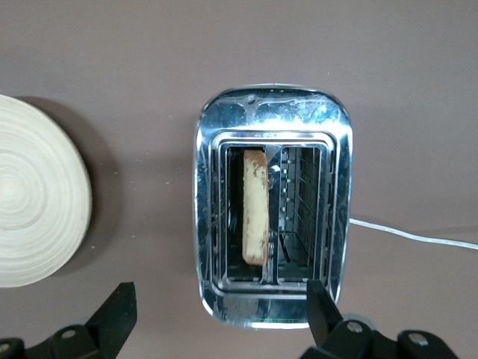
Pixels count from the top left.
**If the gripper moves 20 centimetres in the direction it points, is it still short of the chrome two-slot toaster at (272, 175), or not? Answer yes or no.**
no

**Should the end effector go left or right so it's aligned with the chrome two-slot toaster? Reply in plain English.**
Relative to my fingers, the chrome two-slot toaster is on my right.

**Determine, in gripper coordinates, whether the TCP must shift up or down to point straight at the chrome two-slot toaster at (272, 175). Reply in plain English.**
In the gripper frame, the vertical direction toward the chrome two-slot toaster at (272, 175) is up.

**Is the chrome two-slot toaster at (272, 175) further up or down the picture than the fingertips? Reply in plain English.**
The chrome two-slot toaster at (272, 175) is further up in the picture.

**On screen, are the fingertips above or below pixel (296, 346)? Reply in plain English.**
In the 2D image, the fingertips are above pixel (296, 346).

